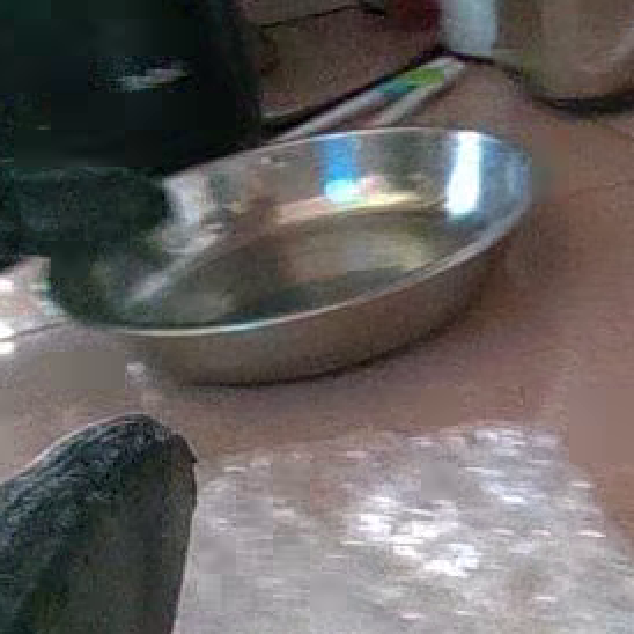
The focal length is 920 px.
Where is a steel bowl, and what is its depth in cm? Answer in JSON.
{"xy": [336, 246], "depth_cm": 35.1}
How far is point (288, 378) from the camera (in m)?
0.273
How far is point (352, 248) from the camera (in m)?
0.347
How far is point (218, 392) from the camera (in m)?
0.279
